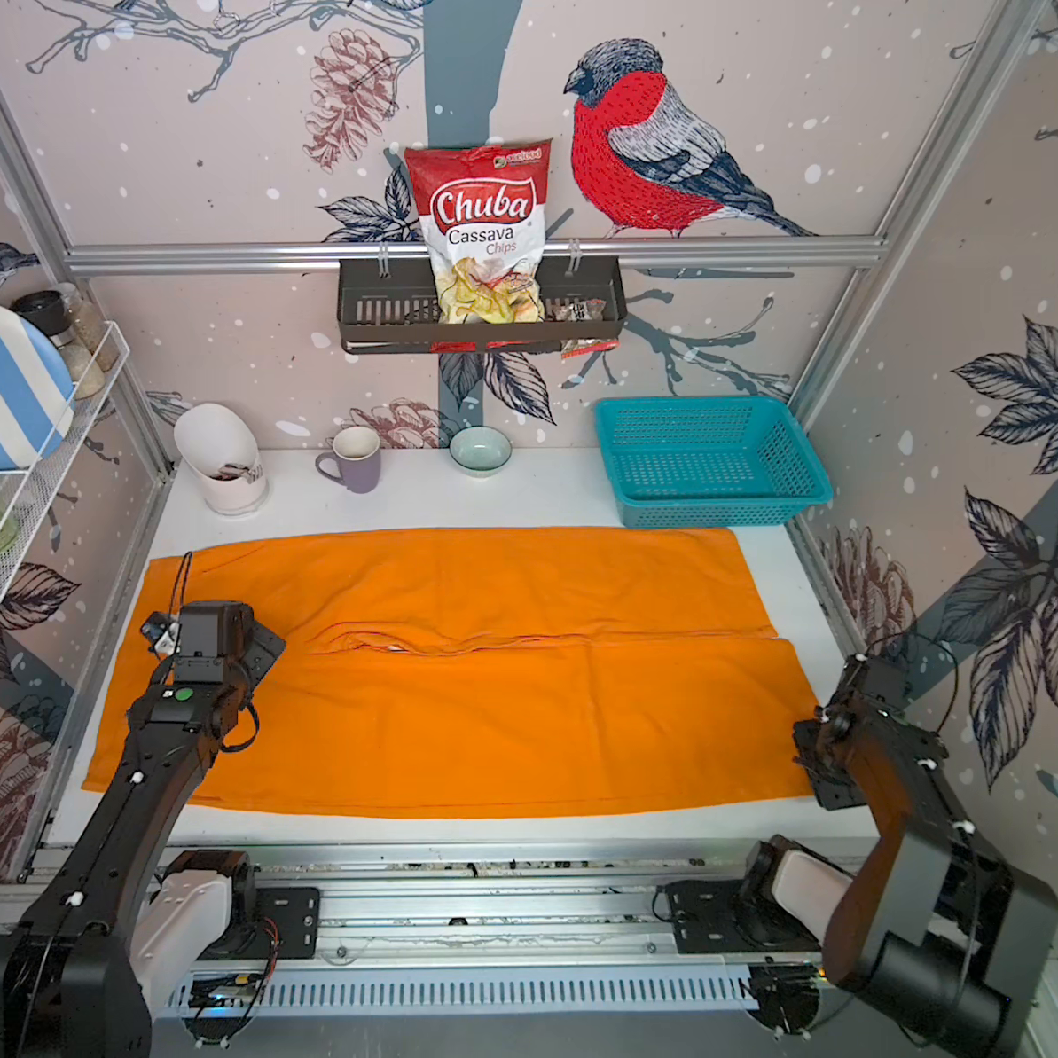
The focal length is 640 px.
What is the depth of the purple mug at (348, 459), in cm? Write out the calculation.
Edge pixels: (315, 459), (381, 459)
True size ≈ 11.9 cm
Size in the image = 381 − 315 = 66 px
Distance = focal length × true size ÷ size in the image = 640 × 11.9 ÷ 66 = 115.4 cm
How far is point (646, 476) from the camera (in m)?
1.209
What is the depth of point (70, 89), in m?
0.797
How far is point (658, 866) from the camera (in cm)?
81.4
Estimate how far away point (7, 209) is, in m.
0.861
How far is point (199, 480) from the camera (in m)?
1.077
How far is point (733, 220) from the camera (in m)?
0.949
